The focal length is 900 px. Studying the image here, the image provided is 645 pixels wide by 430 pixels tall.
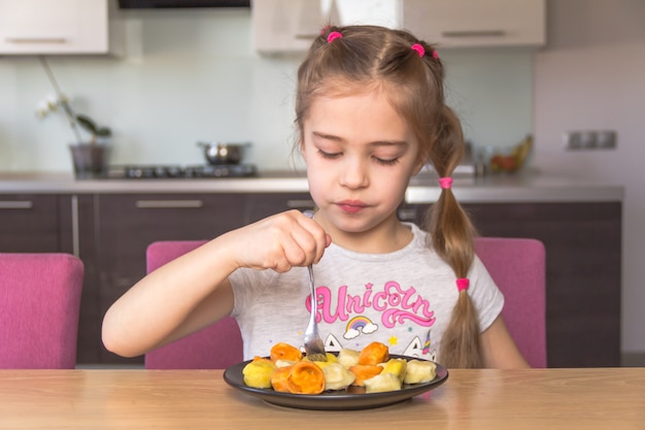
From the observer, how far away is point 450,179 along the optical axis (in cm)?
147

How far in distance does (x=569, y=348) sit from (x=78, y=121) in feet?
6.75

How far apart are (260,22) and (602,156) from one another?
148cm

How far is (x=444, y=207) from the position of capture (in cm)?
147

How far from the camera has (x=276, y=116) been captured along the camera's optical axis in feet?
12.2

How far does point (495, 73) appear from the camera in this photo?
11.9 ft

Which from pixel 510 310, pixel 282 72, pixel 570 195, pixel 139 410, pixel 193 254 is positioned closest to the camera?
pixel 139 410

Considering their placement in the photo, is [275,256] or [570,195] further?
[570,195]

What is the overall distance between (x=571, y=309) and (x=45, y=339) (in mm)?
2104

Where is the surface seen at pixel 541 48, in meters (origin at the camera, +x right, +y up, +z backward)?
(0.87, 0.66, -3.60)

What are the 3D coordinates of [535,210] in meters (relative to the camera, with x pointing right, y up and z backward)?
(0.70, 0.01, -2.97)

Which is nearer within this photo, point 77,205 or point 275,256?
point 275,256

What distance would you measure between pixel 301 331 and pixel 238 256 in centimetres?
32

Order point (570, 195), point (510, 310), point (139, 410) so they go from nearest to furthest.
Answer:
point (139, 410), point (510, 310), point (570, 195)

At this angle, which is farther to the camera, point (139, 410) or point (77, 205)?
point (77, 205)

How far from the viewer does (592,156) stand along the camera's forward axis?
365cm

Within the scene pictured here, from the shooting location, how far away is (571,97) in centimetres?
362

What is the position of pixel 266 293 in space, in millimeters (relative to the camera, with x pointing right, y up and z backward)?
(-83, -116, -1330)

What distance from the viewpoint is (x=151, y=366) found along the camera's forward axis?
1.42 meters

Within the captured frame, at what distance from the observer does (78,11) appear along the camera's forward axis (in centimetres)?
334

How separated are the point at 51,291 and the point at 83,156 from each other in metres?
2.39

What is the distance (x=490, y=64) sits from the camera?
3.62 meters

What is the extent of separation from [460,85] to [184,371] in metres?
2.77
